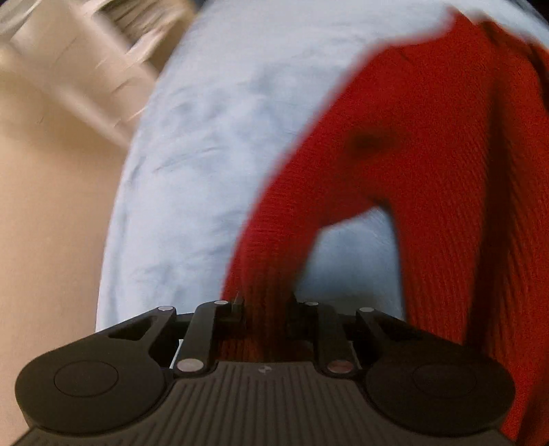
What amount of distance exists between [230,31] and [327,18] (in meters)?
0.154

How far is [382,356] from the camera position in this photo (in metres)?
0.062

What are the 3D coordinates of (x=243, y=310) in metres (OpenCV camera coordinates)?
(-0.011, 0.034, 0.108)

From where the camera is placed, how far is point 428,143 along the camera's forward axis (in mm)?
132

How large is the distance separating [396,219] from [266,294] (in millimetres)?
82

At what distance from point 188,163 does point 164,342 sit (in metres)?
0.152

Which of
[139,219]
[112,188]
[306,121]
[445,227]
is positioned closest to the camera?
[445,227]

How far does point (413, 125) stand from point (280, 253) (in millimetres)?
121

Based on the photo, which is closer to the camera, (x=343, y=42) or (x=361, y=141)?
(x=361, y=141)

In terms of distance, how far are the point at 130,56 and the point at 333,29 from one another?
610mm

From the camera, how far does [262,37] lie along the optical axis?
25.3 centimetres

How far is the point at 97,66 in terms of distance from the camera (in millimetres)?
508

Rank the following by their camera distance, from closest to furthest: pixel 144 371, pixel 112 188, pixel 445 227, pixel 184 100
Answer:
pixel 144 371 < pixel 445 227 < pixel 184 100 < pixel 112 188

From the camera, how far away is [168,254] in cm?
16.8

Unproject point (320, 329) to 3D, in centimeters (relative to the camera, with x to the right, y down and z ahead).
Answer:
(1.8, 3.3, 8.1)

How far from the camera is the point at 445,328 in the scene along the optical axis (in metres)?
0.100

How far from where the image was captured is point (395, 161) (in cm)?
13.8

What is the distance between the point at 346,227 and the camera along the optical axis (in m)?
0.140

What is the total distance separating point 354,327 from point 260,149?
12.9cm

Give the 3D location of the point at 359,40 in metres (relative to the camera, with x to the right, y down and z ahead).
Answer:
(0.092, -0.192, 0.192)

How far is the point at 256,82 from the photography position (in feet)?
0.683

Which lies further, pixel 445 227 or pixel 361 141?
pixel 361 141

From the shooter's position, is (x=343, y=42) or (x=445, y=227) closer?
(x=445, y=227)
